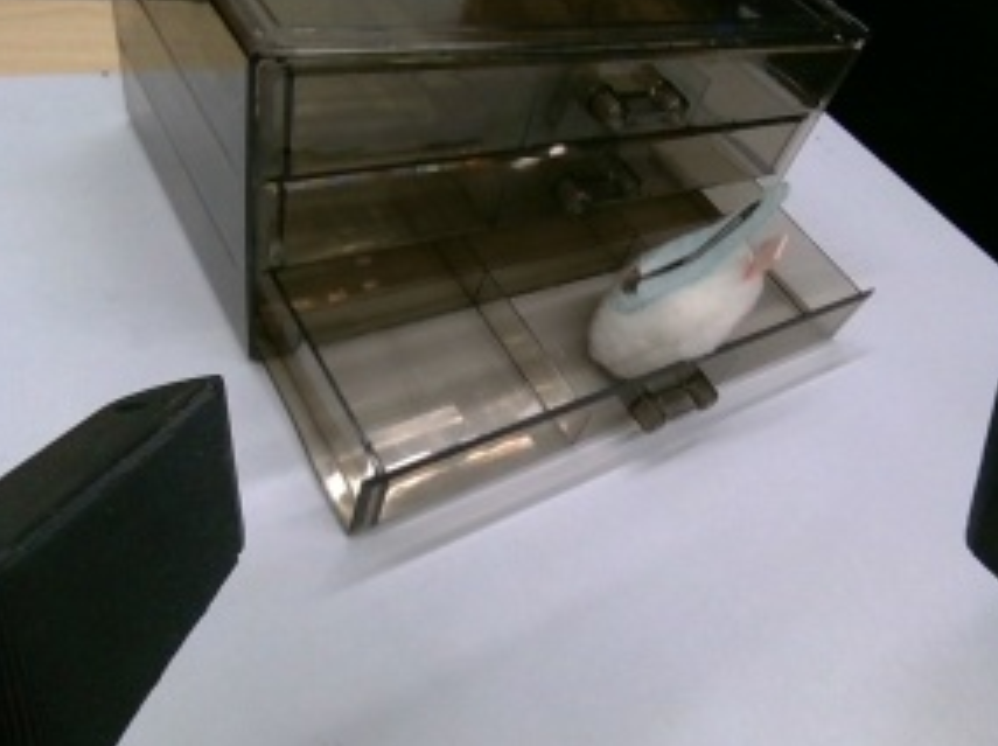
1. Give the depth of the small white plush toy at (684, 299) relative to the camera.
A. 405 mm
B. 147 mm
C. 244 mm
C
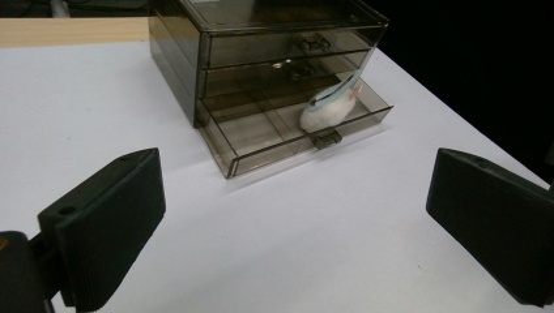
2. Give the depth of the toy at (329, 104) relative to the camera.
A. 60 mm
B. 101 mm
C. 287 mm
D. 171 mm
C
